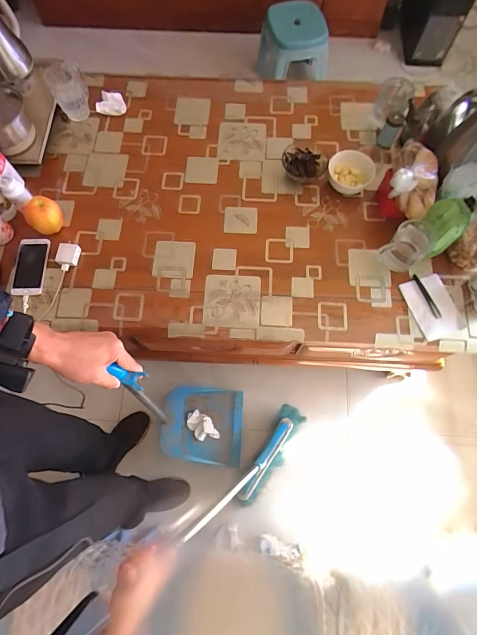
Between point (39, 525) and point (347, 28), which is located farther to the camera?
point (347, 28)

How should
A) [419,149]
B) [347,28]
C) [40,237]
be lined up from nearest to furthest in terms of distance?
[419,149] < [40,237] < [347,28]

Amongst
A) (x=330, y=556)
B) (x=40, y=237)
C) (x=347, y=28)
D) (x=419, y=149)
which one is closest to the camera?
(x=419, y=149)

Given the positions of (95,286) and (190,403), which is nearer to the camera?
(95,286)

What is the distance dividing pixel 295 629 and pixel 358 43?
2.089m

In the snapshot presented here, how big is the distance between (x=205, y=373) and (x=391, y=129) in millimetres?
902

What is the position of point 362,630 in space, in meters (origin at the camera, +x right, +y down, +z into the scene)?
(0.248, 0.627, 0.706)

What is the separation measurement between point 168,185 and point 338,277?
497mm

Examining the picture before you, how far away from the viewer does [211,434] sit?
112.0cm

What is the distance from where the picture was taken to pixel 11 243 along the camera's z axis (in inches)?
34.94

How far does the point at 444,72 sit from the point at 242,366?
1.642 m

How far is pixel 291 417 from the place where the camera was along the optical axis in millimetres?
1120

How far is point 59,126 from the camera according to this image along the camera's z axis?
39.50 inches

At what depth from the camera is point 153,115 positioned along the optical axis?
98.8cm

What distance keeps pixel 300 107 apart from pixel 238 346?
2.235 feet

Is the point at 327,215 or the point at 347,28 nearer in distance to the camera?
the point at 327,215

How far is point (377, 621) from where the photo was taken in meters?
0.702

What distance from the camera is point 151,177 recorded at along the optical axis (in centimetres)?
91.9

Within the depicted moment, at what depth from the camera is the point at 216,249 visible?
86.8 cm

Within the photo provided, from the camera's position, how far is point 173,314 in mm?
822

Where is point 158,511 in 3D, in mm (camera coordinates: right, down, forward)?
(-243, 590, 1072)

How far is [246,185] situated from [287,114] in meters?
0.266

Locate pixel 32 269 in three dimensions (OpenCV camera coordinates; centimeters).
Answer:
(-51.2, -11.9, 87.9)
